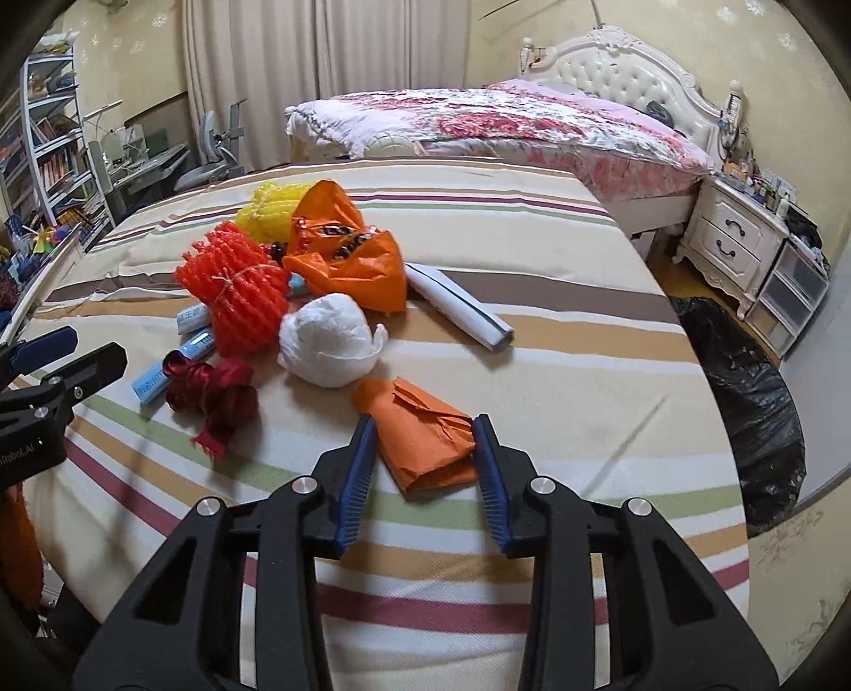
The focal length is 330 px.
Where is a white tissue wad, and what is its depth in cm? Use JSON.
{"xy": [329, 346], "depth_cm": 12.1}
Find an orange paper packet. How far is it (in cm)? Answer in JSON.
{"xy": [426, 442], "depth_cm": 11.6}
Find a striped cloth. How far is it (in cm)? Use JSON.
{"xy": [601, 389], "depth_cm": 14.0}
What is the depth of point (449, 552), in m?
0.10
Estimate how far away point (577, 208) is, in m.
0.27
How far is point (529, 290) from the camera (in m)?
0.19
